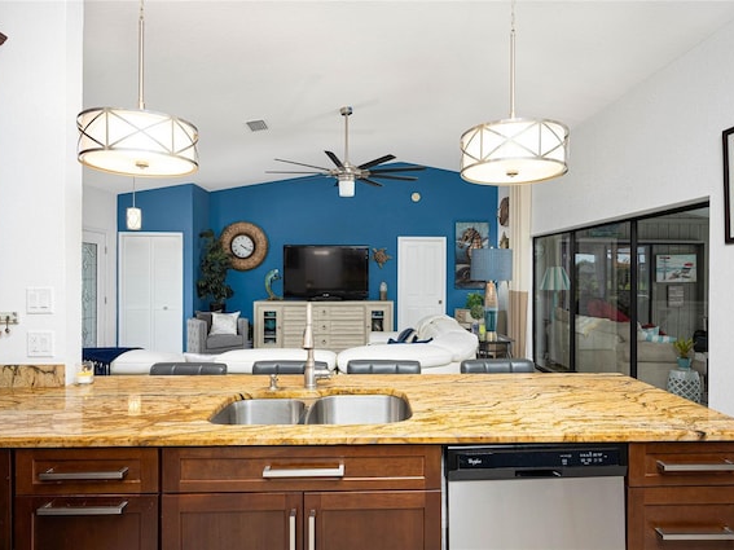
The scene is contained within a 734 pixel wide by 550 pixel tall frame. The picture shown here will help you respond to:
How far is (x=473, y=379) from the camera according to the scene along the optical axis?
223 cm

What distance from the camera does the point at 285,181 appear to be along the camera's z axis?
7.93m

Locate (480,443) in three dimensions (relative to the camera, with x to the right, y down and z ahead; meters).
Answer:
(0.34, 0.50, 1.43)

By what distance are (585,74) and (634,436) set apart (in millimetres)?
3196

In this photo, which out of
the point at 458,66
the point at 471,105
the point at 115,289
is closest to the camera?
the point at 458,66

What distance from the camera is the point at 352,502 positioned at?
56.4 inches

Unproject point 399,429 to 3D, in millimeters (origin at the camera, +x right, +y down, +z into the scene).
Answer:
(98, 465, 1473)

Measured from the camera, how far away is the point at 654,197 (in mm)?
3687

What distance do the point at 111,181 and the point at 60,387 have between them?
4999 mm

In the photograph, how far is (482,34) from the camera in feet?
10.4

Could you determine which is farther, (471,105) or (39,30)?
(471,105)

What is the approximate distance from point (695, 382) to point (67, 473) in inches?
151

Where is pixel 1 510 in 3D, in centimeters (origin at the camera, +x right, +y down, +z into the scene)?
(-104, 67, 141)

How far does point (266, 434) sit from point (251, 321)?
6.68 m

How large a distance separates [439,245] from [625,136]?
159 inches

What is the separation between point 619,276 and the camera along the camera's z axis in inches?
173

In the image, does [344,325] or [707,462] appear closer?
[707,462]

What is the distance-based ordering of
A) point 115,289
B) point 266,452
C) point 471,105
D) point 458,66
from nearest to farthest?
point 266,452
point 458,66
point 471,105
point 115,289

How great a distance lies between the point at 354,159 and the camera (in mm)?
7267

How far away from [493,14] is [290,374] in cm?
240

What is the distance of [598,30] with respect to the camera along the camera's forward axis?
3.01m

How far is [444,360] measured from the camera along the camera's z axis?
317cm
